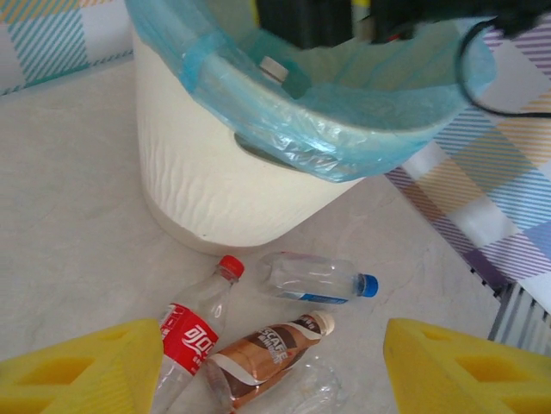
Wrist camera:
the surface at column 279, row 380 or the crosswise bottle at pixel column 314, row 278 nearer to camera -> the surface at column 279, row 380
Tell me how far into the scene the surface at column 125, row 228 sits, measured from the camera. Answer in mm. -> around 407 millimeters
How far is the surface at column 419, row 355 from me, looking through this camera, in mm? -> around 73 millimeters
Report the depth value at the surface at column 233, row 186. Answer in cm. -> around 25.9 centimeters
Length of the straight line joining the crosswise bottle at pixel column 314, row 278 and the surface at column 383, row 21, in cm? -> around 32.4 centimeters
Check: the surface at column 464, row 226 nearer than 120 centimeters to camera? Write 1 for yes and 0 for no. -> 1
